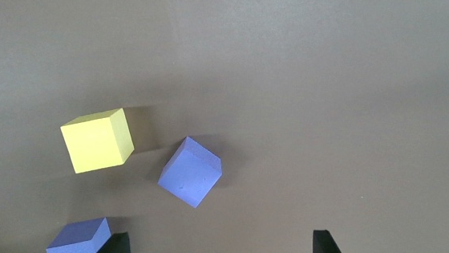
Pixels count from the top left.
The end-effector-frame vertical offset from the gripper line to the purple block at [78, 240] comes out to 4.9 inches down.
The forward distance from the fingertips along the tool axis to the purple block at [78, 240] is 9.4 inches.
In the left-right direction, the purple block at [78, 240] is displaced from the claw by 8.1 inches to the left.
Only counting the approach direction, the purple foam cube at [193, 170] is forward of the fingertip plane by 9.1 inches.
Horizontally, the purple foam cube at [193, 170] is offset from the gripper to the left.
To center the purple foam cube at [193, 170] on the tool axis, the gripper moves 1.9 inches to the left and 1.1 inches down.
